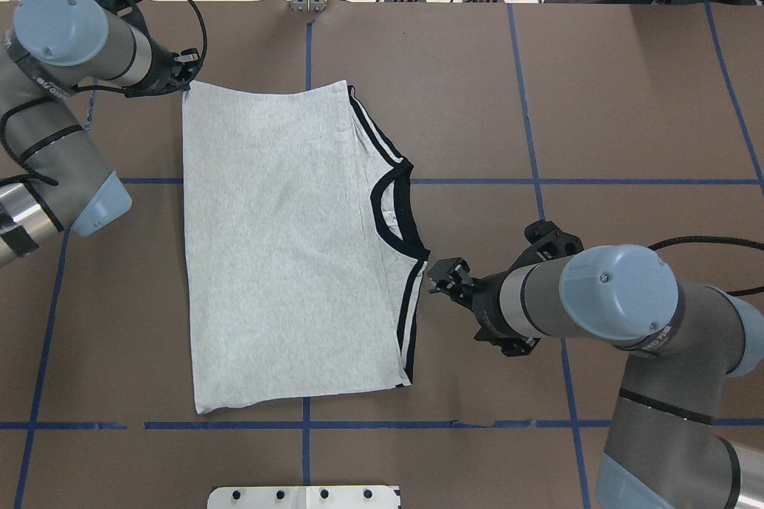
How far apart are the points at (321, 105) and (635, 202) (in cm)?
57.3
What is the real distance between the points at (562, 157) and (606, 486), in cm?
62.1
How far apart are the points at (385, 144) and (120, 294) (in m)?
0.52
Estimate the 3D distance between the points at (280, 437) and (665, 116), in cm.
89.6
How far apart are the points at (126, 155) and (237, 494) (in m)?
0.58
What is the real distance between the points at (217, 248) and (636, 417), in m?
0.61
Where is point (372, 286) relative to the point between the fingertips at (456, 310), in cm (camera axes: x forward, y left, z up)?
10.3, 10.7, 2.5
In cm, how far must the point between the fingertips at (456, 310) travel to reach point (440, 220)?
20.5
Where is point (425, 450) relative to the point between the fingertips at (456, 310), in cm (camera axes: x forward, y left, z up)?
2.5, 3.8, -20.5
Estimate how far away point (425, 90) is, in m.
0.97
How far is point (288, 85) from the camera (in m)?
0.97
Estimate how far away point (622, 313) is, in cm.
40.0
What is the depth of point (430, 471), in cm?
73.6
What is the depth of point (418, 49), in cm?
100.4
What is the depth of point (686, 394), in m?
0.44
